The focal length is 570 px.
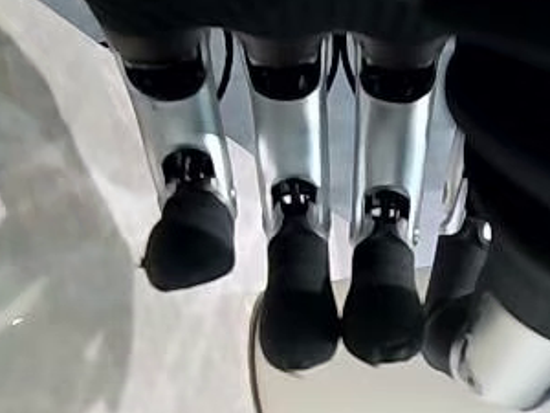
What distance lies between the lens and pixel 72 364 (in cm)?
13.9

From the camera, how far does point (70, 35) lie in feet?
0.56

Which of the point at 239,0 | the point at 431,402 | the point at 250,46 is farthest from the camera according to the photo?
the point at 431,402

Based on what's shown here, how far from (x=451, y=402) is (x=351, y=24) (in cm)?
19.7

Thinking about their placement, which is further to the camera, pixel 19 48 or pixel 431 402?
pixel 431 402

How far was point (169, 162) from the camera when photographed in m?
0.13

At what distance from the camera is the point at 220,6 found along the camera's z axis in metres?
0.08

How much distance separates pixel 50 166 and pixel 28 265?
0.03 metres

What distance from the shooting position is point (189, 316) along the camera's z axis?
0.21m

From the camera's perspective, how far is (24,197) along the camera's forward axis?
138 mm

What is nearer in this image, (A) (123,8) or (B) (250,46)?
(A) (123,8)

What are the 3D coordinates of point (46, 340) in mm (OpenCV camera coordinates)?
(-51, 30, 134)

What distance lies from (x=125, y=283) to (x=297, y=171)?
61mm

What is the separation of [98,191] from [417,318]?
94 mm

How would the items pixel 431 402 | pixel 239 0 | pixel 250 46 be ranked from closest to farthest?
pixel 239 0 < pixel 250 46 < pixel 431 402

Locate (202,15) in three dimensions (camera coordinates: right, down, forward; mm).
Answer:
(-9, -25, 85)

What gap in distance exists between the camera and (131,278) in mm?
172

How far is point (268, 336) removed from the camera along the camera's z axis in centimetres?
12.7

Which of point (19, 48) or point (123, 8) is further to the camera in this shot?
point (19, 48)

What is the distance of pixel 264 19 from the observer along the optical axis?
8.0cm

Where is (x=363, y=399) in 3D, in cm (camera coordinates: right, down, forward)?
(3.8, 8.4, 24.0)

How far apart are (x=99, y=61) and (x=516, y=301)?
0.474 ft

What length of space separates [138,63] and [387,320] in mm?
70
